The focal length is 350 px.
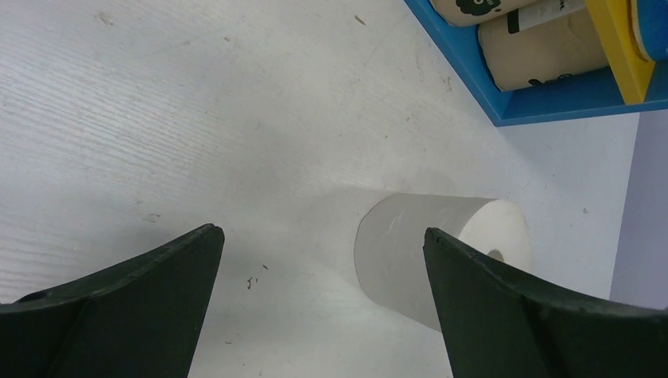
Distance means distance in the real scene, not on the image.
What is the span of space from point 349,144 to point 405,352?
0.222 m

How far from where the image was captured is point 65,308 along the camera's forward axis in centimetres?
6.4

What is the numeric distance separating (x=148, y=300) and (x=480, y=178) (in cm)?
39.2

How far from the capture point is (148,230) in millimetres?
216

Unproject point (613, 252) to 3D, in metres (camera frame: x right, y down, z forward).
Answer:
(0.545, 0.124, 0.664)

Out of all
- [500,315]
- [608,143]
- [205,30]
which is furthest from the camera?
[608,143]

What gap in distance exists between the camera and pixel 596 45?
12.02 inches

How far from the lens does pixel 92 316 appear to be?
71 millimetres

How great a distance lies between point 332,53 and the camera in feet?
0.946

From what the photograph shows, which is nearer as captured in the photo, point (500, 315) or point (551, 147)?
point (500, 315)

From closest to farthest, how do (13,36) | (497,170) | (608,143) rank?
1. (13,36)
2. (497,170)
3. (608,143)

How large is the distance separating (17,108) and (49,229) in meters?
0.066

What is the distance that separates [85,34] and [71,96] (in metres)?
0.036

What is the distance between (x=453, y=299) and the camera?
11.2 centimetres

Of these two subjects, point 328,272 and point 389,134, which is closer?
point 328,272

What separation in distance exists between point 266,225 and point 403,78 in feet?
0.635

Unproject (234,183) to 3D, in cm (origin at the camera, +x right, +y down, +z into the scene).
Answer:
(-7.1, -0.4, 24.6)

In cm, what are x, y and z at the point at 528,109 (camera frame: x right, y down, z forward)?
(22.0, -9.0, 38.8)

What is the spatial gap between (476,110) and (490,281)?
1.173ft

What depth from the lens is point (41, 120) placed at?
0.185 m

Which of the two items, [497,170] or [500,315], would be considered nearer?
[500,315]

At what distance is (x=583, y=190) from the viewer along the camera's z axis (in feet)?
1.887

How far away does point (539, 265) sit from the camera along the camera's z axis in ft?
1.647
